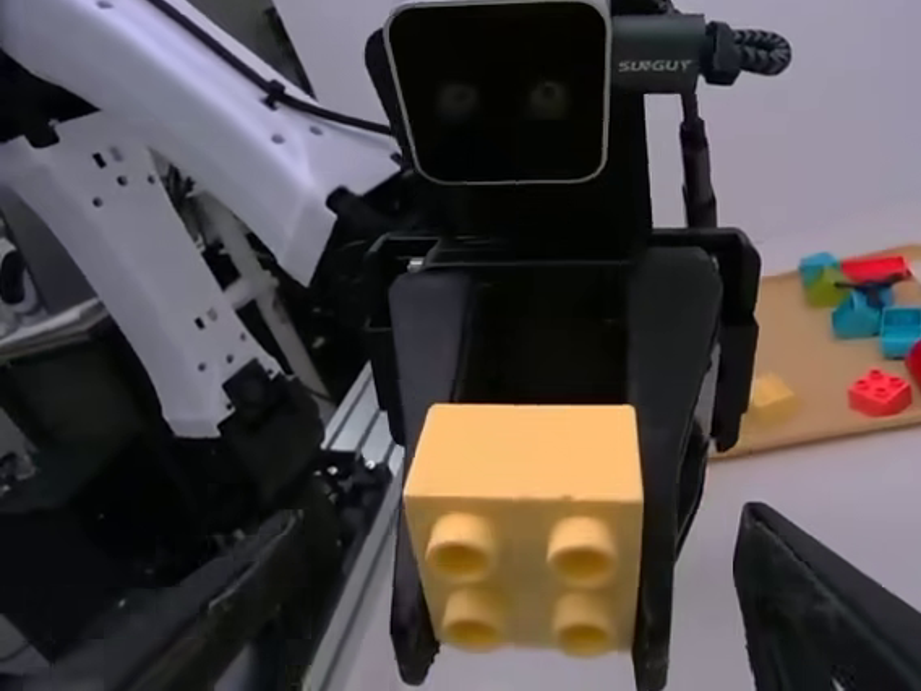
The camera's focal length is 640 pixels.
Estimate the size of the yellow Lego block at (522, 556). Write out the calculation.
Actual span ≈ 3.5 cm
Edge pixels: (522, 644), (524, 405)
Span in pixels = √((524 − 522)² + (644 − 405)²) = 239 px
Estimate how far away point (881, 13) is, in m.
0.679
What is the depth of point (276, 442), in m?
0.419
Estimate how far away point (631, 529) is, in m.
0.084
